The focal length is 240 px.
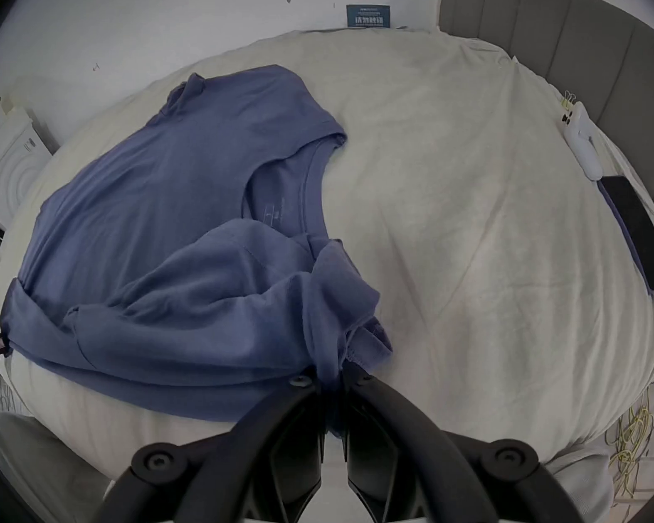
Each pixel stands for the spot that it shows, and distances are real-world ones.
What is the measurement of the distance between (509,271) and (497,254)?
0.046 feet

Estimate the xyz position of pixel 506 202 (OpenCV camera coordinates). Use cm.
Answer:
(14.0, -4.6, 14.6)

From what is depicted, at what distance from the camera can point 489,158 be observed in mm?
168

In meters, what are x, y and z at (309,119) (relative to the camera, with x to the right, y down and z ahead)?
(-0.018, -0.140, 0.207)

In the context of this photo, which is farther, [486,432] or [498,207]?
[498,207]

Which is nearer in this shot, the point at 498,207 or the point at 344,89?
the point at 498,207

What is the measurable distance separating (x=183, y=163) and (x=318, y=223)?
170mm

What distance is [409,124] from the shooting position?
0.198 m

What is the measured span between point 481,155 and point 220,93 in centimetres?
34.4

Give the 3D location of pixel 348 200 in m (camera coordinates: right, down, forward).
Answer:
(0.015, -0.043, 0.163)

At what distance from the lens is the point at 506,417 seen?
0.287 ft

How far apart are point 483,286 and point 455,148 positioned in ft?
0.433

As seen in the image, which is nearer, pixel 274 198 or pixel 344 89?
pixel 274 198

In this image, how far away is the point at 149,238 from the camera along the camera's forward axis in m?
0.169

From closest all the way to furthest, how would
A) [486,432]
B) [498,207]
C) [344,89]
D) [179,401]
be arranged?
1. [486,432]
2. [179,401]
3. [498,207]
4. [344,89]

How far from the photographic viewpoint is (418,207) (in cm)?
15.3

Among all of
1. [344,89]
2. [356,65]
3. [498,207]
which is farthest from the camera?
[356,65]

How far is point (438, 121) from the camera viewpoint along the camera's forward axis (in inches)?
7.78

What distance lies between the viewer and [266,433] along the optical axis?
0.179ft

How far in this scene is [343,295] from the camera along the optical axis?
106mm

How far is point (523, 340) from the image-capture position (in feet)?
0.341

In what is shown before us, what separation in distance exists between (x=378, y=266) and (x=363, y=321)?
0.137 ft
